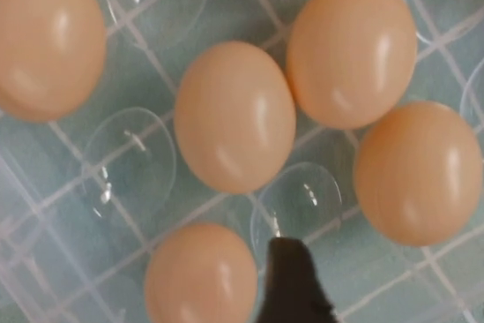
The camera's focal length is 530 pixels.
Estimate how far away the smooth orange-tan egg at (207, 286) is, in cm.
20.5
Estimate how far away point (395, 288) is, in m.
0.241
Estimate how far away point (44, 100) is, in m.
0.177
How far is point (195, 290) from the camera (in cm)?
20.0
